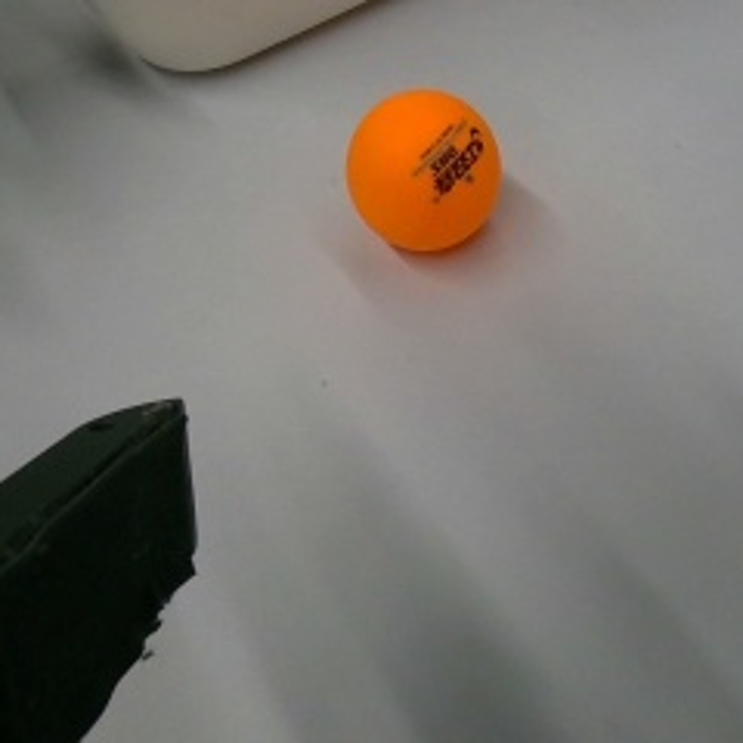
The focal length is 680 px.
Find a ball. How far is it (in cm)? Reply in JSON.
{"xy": [422, 153], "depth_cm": 15.7}
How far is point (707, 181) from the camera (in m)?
0.190
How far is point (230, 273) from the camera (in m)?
0.191
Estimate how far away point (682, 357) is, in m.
0.160
